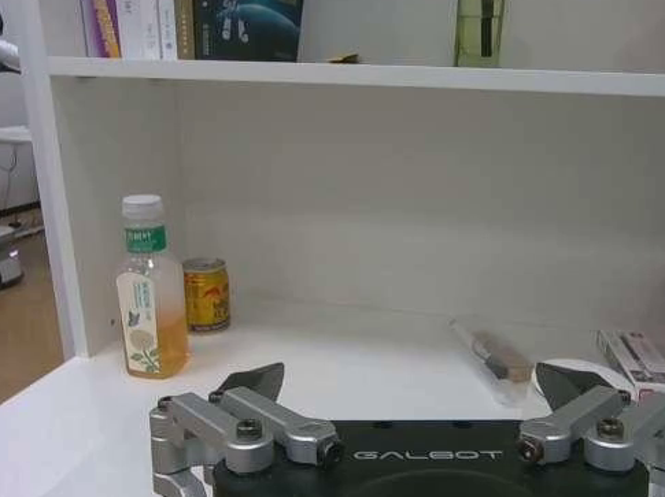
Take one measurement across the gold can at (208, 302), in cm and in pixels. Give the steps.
Physical span ~ 9.5 cm
Edge pixels: (205, 259), (210, 330)
Span in the image = sqrt((210 - 205)**2 + (330 - 259)**2) = 71 px
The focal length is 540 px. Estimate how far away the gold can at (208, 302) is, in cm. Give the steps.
Distance = focal length * physical span / span in the image = 540 * 9.5 / 71 = 72.3 cm
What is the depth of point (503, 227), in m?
0.756
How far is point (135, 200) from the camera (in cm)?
56.9
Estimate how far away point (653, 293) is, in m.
0.746
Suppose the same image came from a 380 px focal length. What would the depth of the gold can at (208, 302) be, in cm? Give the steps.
Distance = focal length * physical span / span in the image = 380 * 9.5 / 71 = 50.8 cm
